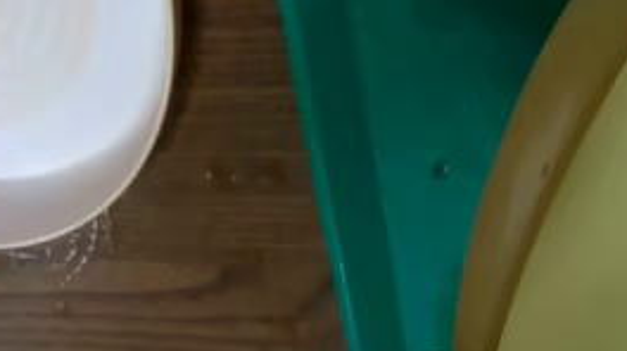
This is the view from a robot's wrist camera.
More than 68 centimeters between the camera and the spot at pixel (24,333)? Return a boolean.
False
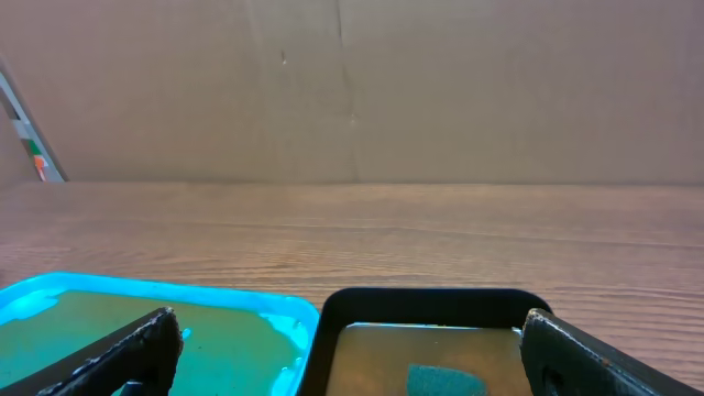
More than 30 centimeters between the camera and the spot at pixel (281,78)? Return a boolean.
True
